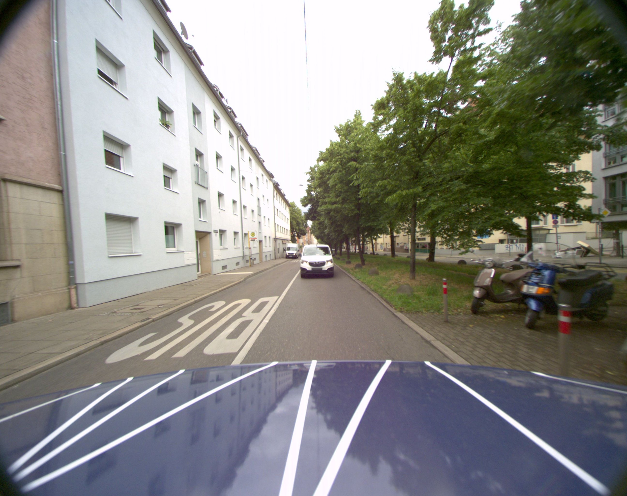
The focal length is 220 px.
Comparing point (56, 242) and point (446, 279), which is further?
point (446, 279)

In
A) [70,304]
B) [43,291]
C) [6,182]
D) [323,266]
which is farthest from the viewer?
[323,266]

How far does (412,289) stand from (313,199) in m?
18.4

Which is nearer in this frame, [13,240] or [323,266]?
[13,240]

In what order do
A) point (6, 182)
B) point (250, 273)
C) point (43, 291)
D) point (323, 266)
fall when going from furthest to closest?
point (250, 273)
point (323, 266)
point (43, 291)
point (6, 182)

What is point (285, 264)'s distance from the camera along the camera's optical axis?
25299mm

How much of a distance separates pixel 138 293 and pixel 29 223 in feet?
12.1

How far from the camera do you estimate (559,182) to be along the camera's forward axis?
7.68 meters

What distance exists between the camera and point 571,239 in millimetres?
22851

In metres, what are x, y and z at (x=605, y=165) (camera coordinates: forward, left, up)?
(13.26, -17.51, 5.13)

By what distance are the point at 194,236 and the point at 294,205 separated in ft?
162

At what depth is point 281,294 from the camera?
8.18 metres

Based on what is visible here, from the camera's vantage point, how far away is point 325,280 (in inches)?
430

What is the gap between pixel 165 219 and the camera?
10031mm

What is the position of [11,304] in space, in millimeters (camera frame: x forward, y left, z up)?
(5158, 7104, -1251)

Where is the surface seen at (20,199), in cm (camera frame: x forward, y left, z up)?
(541, 722, 126)

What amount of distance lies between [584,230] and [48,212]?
148 feet

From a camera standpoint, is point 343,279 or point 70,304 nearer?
point 70,304

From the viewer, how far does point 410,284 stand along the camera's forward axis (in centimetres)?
801

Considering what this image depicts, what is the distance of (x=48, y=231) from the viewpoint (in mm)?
5970

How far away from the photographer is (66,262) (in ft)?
20.3

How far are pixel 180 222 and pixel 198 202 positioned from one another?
287 cm

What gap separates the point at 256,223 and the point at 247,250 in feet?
16.1
